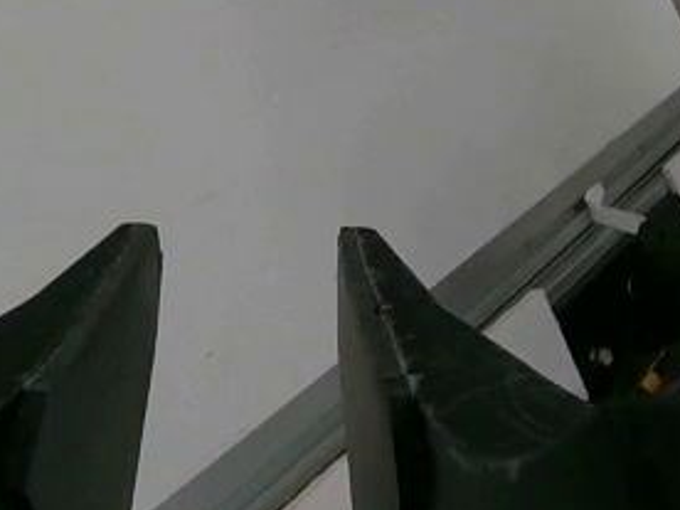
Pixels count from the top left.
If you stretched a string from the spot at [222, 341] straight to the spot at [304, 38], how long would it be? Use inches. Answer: Looks like 6.2 in.
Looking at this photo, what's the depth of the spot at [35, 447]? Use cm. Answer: Estimated at 8.5 cm.
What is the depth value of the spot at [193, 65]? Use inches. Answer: Approximately 16.3 in.
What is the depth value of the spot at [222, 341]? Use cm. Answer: 40.1 cm from the camera.
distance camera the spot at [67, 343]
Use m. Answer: Its depth is about 0.098 m.
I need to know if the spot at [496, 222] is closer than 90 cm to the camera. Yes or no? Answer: yes
